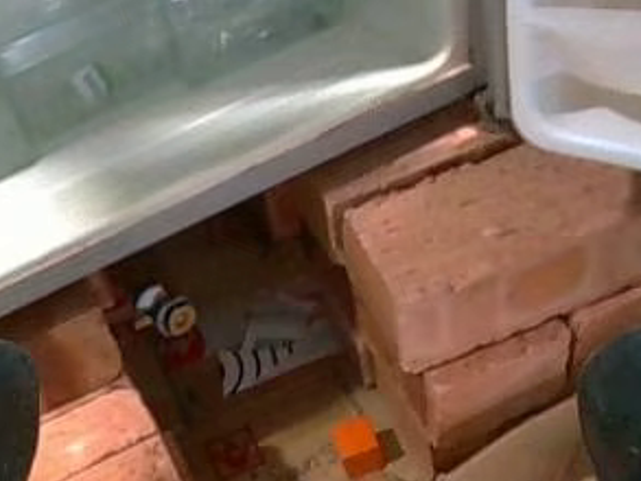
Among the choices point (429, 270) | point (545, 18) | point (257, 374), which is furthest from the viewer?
point (257, 374)

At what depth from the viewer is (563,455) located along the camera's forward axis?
0.61 metres

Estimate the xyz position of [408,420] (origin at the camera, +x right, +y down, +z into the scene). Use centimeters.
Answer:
(6.1, 12.9, 62.6)

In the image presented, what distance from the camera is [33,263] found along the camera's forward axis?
1.667 ft

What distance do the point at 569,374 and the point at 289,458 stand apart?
21.7 centimetres

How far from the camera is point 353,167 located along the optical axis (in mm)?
584

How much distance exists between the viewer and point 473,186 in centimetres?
56.1

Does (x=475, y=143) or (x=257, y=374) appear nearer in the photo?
(x=475, y=143)

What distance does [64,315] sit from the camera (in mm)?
539

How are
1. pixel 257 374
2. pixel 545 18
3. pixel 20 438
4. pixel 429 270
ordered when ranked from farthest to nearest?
pixel 257 374 > pixel 429 270 > pixel 545 18 > pixel 20 438

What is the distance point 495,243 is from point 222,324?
30.8cm

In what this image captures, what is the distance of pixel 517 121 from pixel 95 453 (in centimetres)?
31.9

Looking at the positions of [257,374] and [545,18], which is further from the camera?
[257,374]

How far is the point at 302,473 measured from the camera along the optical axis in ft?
2.15

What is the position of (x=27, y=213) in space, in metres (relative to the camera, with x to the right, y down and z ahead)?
(-0.178, -0.016, 0.533)

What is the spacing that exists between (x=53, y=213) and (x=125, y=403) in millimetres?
130

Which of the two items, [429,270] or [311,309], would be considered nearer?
[429,270]

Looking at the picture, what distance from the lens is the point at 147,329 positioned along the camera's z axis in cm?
75.8

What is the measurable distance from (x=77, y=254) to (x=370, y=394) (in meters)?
0.28

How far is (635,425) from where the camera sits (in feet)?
0.29

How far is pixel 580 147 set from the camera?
16.70 inches

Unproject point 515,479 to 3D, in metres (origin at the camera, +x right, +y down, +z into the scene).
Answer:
(0.131, 0.162, 0.595)

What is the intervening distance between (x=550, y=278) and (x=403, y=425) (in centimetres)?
16.8
